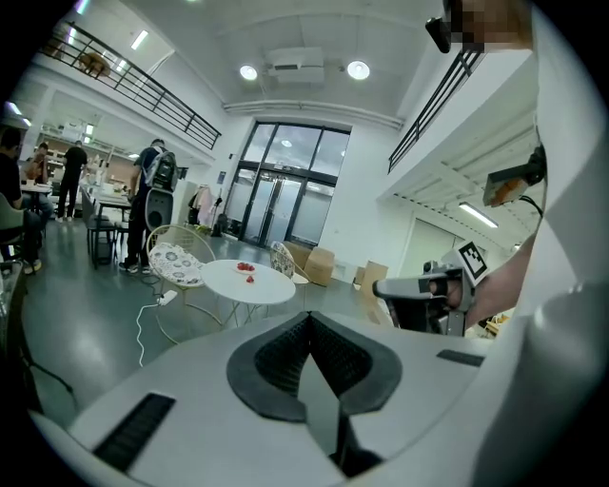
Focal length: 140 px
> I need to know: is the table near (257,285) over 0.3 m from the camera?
Yes.
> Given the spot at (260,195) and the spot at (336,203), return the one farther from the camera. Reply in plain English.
Comparing the spot at (336,203) and the spot at (260,195), the more distant object is the spot at (260,195).
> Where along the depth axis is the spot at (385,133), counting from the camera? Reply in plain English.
Seen from the camera, the spot at (385,133) lies at a depth of 3.41 m.
